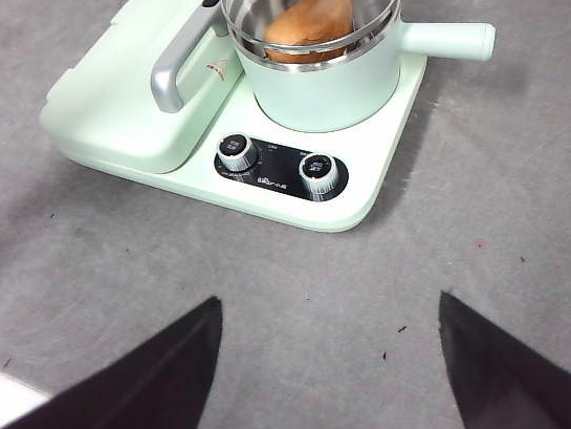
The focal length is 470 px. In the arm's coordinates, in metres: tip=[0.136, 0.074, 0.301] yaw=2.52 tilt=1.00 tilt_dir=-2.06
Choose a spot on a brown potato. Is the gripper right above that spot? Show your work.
Brown potato: pixel (315, 20)
Going straight down, the gripper lands: below the picture
Gap right in the picture ≈ -0.039 m
Gap up in the picture ≈ 0.325 m
Picture right, in the arm's axes = (cos(yaw), sin(yaw)) = (cos(2.52), sin(2.52)) = (-0.813, 0.582)
Picture up, in the arm's axes = (-sin(yaw), cos(yaw)) = (-0.582, -0.813)
Move = gap right × picture right + gap up × picture up = -0.039 × (-0.813, 0.582) + 0.325 × (-0.582, -0.813) = (-0.157, -0.287) m
Target = tip + move = (0.136, 0.074) + (-0.157, -0.287) = (-0.021, -0.213) m
Distance to move = √((-0.157)² + (-0.287)²) = 0.327 m
Lined up (within 0.02 m)? 0.327 ≥ 0.02, so no
